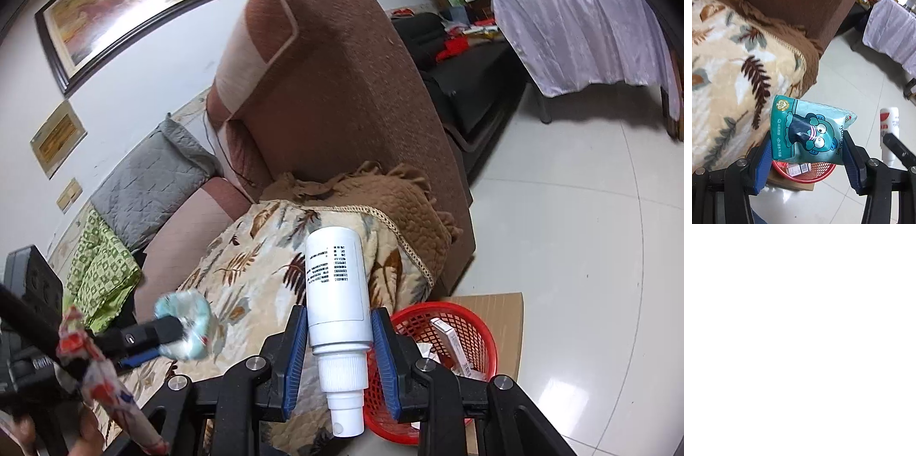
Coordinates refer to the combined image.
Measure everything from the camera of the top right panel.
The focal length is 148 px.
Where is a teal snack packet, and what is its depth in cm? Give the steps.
Position in the image: (808, 130)
Opposite edges: (771, 126), (842, 141)
Apparent size = √((842 - 771)² + (141 - 126)²) = 73 px
Actual size ≈ 5.4 cm
Distance = focal length × actual size / apparent size = 148 × 5.4 / 73 = 10.9 cm
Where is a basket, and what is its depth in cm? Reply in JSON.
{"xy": [806, 171], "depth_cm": 44.3}
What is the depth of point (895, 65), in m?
1.989
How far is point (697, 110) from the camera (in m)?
0.227
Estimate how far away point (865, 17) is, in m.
1.873
